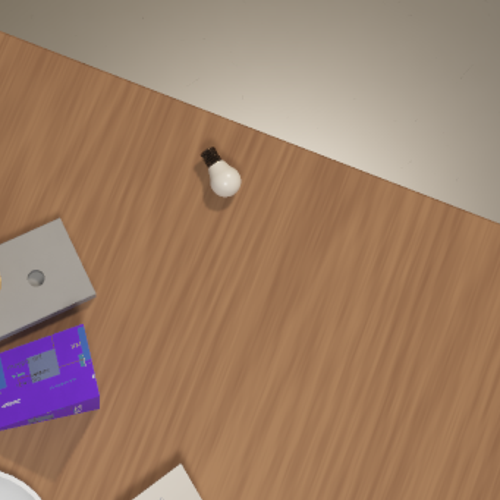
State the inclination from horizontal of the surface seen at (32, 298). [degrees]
0
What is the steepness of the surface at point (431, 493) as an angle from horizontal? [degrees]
0
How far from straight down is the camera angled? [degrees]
15
